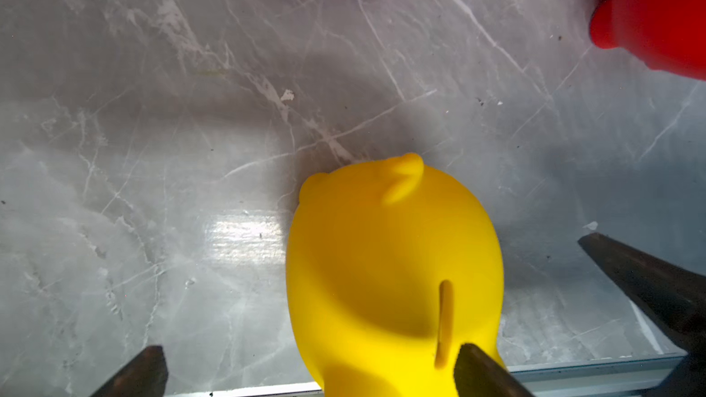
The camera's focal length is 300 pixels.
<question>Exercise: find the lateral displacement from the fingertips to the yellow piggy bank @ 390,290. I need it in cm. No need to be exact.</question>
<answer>Right by 3 cm.</answer>
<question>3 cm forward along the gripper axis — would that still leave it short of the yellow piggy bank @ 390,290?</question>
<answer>No.</answer>
